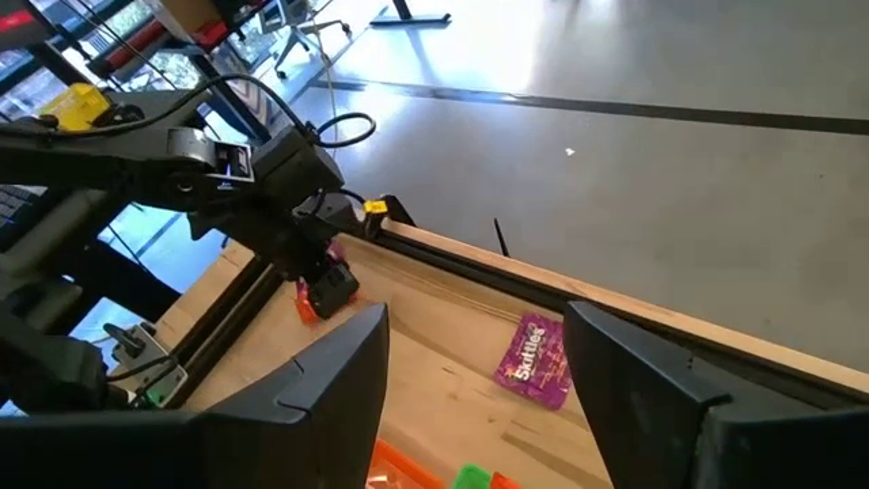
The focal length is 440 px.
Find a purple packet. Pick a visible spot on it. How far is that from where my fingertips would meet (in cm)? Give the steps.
Where the fingertips would meet: pixel (487, 322), depth ≈ 10.9 cm
Purple packet: pixel (532, 374), depth ≈ 43.8 cm
Ahead = object depth − fingertip depth = 43.8 − 10.9 = 32.9 cm
Right of the fingertips ≈ 7.7 cm
Down from the fingertips ≈ 10.7 cm
Distance = √(ahead² + right² + down²) = √(32.9² + 7.7² + 10.7²) = 35.4 cm
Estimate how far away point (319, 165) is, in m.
0.427
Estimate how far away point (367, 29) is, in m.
3.444
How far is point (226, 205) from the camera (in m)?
0.415
